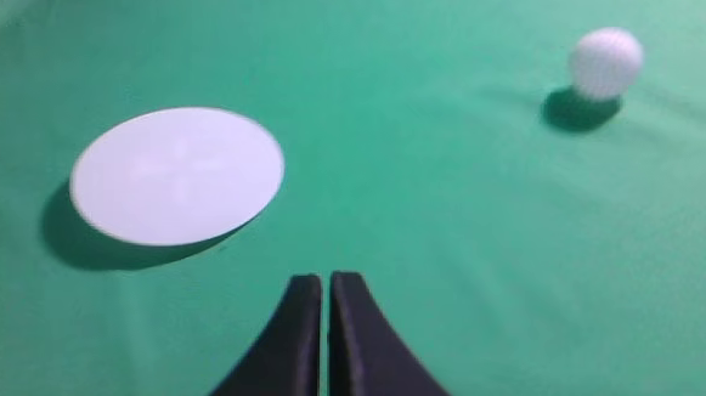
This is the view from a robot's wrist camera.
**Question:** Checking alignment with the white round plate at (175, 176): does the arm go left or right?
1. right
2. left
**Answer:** 2.

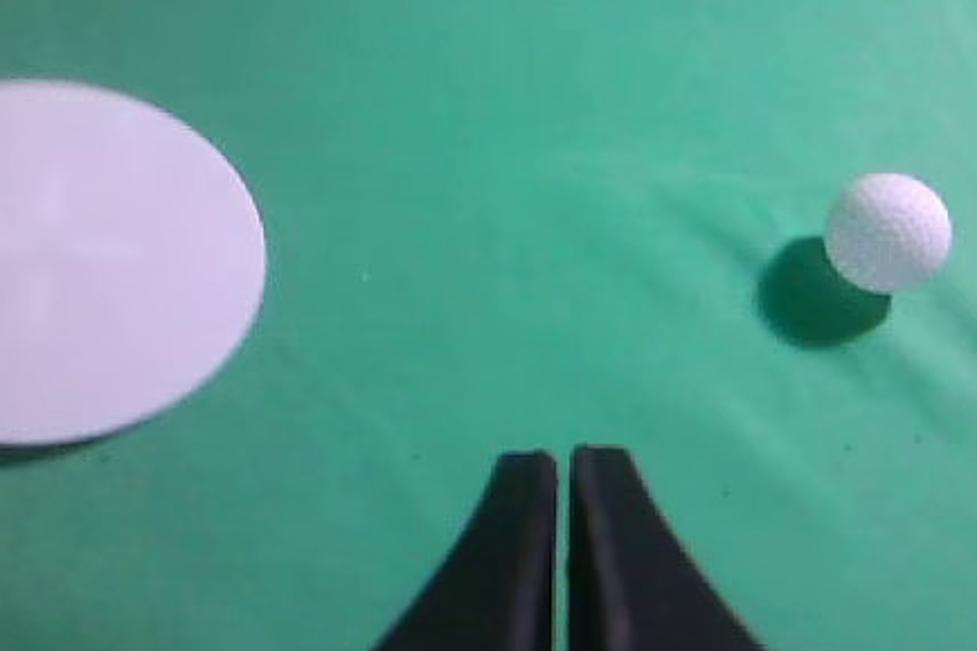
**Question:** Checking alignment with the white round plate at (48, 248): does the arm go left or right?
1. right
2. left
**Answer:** 2.

